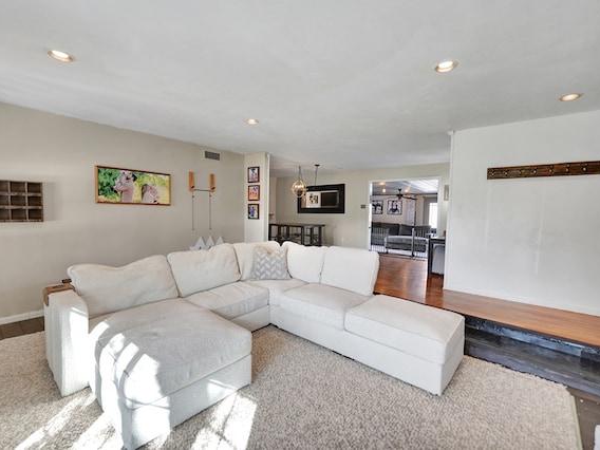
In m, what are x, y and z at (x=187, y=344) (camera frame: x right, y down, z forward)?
(-0.75, 0.80, 1.83)

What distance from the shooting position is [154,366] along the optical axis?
63.3 inches

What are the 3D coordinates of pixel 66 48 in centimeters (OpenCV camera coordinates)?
(-167, -126, 196)

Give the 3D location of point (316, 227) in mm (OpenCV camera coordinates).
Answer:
(485, 77, 8068)

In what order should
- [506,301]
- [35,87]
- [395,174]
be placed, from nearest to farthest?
1. [35,87]
2. [506,301]
3. [395,174]

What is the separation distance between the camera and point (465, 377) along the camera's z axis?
2256mm

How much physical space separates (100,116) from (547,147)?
18.1ft

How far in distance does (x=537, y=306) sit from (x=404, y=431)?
9.25ft

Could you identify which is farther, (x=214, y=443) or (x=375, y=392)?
(x=375, y=392)

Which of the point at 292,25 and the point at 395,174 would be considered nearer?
the point at 292,25

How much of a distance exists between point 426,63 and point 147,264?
9.93ft

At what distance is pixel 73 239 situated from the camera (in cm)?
357

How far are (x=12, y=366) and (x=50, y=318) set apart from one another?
669 millimetres

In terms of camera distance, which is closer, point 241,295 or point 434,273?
point 241,295

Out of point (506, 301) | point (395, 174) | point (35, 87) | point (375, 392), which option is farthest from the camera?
point (395, 174)

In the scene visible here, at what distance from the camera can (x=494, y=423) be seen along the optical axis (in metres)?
1.78

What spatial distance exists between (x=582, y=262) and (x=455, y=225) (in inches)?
53.6

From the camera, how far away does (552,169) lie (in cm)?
326

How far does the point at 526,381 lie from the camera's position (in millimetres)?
2227

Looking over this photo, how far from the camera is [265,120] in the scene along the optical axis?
355 centimetres

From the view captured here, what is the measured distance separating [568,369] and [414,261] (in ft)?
13.7

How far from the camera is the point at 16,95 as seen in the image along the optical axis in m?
2.85

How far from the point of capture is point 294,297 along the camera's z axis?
2.88m
